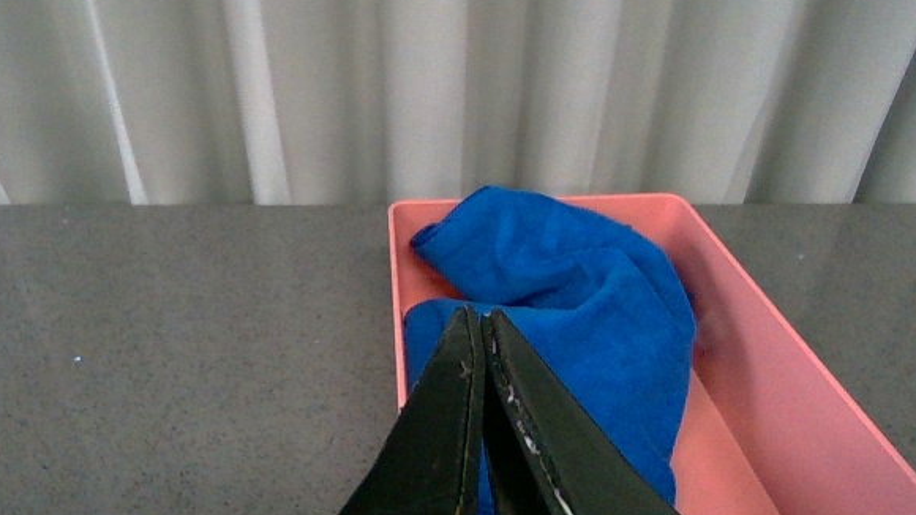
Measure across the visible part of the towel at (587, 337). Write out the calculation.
Physical size ~ 19.4 cm
Edges: (434, 268), (687, 382)
Size in pixels = sqrt((687 - 434)**2 + (382 - 268)**2) = 277 px
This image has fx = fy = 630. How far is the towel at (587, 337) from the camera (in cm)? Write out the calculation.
Depth = focal length * physical size / size in pixels = 630 * 19.4 / 277 = 44.1 cm
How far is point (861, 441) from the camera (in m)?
0.327
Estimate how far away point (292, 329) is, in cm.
52.0
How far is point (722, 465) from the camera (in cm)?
41.1
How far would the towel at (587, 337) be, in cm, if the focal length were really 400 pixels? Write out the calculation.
Depth = focal length * physical size / size in pixels = 400 * 19.4 / 277 = 28.0 cm
